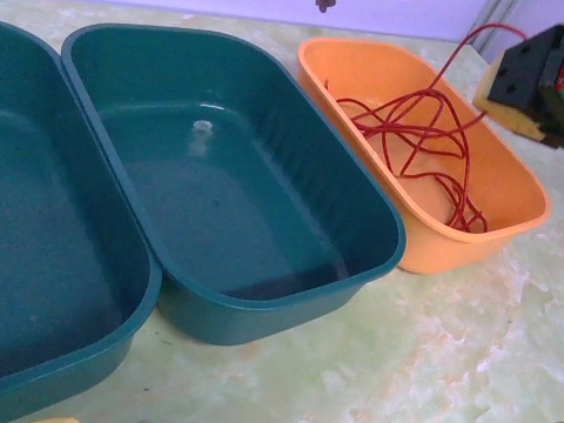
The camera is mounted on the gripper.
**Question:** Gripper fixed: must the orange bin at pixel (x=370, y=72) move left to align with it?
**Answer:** Yep.

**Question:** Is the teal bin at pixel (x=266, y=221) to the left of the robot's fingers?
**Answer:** Yep.

